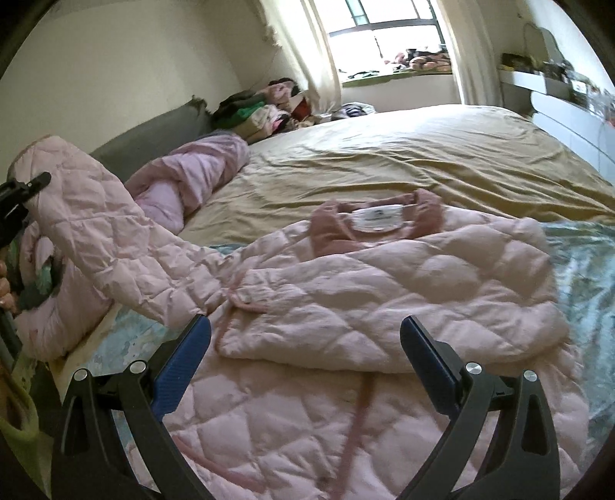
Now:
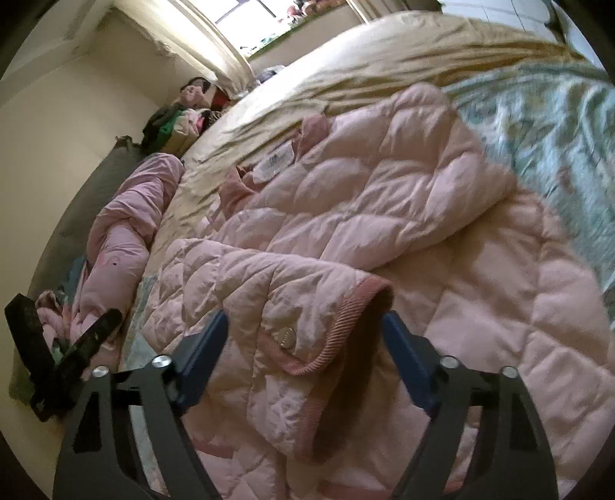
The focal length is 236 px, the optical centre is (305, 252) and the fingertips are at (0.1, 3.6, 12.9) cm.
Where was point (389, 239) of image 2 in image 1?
[491, 350]
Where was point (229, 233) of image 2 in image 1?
[327, 272]
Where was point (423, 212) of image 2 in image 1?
[516, 338]
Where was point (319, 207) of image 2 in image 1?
[436, 296]
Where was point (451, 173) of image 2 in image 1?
[539, 314]
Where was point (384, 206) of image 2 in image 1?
[491, 322]
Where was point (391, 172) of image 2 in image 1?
[500, 294]
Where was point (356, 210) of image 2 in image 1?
[468, 315]
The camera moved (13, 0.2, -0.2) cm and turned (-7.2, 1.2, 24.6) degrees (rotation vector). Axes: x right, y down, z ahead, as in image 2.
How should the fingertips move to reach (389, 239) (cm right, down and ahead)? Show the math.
Same point in image 1: (491, 350)
Lens distortion: too large to triangulate
Depth ≈ 17.0 cm
Right of the camera ≈ 6.3 cm
Down from the camera ≈ -1.0 cm
From the fingertips = (right, down, depth) - fingertips = (6.3, -1.0, 17.0) - (0.1, 3.6, 12.9) = (6.2, -4.6, 4.1) cm
Would the fingertips close on that exact spot? no
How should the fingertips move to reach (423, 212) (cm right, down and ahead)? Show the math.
Same point in image 1: (516, 338)
Lens distortion: too large to triangulate
Depth ≈ 16.1 cm
Right of the camera ≈ 8.9 cm
Down from the camera ≈ -3.0 cm
From the fingertips = (right, down, depth) - fingertips = (8.9, -3.0, 16.1) - (0.1, 3.6, 12.9) = (8.8, -6.6, 3.2) cm
Would the fingertips close on that exact spot? no
